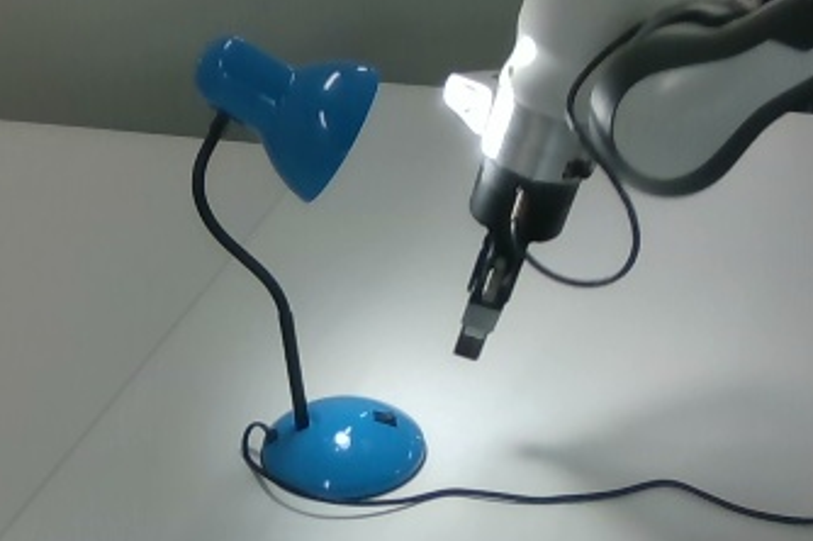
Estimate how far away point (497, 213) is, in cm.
109.1
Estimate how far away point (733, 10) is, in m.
0.97
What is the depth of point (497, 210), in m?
1.09
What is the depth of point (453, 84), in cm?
110.9
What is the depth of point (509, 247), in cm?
110.2
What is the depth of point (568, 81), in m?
1.01
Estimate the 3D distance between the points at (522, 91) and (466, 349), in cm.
23.0
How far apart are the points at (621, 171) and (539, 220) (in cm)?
13.5
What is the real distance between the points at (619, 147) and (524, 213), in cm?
15.3
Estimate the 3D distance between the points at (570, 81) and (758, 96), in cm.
15.5
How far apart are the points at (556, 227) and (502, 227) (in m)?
0.04
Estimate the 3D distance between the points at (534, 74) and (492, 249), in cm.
13.8
